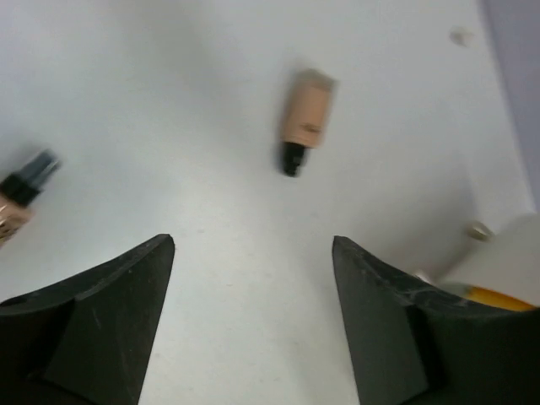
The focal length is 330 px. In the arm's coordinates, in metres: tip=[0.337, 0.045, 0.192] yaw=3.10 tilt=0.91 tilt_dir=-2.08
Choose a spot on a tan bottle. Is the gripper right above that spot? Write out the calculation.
Tan bottle: pixel (305, 118)
Going straight down, the gripper lands at: (164, 207)
Gap right in the picture ≈ 0.126 m
Gap up in the picture ≈ 0.082 m
Picture right, in the arm's axes = (cos(yaw), sin(yaw)) = (cos(3.10), sin(3.10)) = (-0.999, 0.042)
Picture up, in the arm's axes = (-sin(yaw), cos(yaw)) = (-0.042, -0.999)
Move = gap right × picture right + gap up × picture up = 0.126 × (-0.999, 0.042) + 0.082 × (-0.042, -0.999) = (-0.129, -0.077) m
Goal = tip + move = (0.337, 0.045) + (-0.129, -0.077) = (0.208, -0.032) m
Length of the move = √((-0.129)² + (-0.077)²) = 0.150 m
Lined up (within 0.02 m)? 0.150 ≥ 0.02, so no
